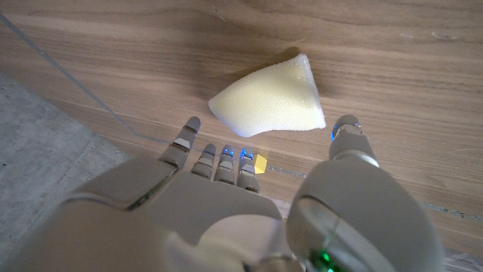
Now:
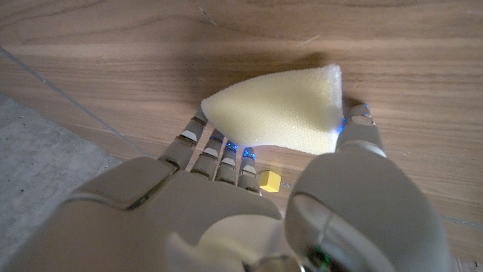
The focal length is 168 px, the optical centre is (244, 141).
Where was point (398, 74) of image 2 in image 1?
[360, 74]
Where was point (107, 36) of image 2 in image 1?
[123, 18]
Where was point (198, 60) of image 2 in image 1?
[204, 48]
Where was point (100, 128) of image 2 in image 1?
[93, 105]
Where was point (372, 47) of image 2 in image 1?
[341, 52]
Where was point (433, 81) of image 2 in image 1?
[383, 82]
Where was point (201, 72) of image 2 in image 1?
[206, 58]
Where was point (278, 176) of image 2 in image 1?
[265, 159]
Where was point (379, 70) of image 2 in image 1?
[347, 70]
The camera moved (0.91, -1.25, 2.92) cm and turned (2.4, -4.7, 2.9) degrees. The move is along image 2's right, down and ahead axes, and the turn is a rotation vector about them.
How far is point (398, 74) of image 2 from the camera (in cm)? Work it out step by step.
Match in image 1: (360, 74)
Lens distortion: small
Without the rotation = (360, 74) rotated by (-2.4, 4.7, -2.9) degrees = (376, 72)
Disparity in x = 376 - 398 = -22 px
Pixels from centre = 376 - 244 = 132 px
Depth = (focal length * move right - pixels from centre * move ahead) / disparity = (168 * 0.91 - 132 * 2.92) / (-22) = (152.88 - 385.44) / (-22) = -232.56 / (-22) = 10.6 cm
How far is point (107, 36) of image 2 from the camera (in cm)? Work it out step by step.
Match in image 1: (123, 18)
Lens distortion: small, but non-square pixels can throw off triangulation
Depth ≈ 13.8 cm
